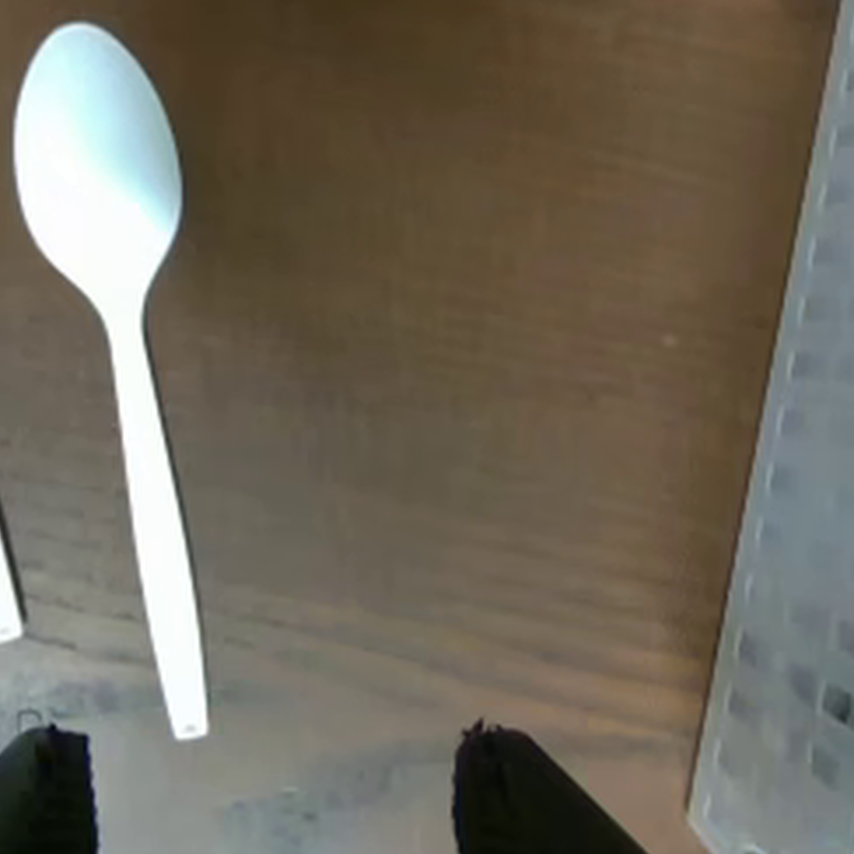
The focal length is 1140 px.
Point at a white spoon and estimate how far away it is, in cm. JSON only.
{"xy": [99, 169], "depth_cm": 26.6}
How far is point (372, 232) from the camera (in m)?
0.274
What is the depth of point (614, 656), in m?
0.282
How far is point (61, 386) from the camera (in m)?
0.269
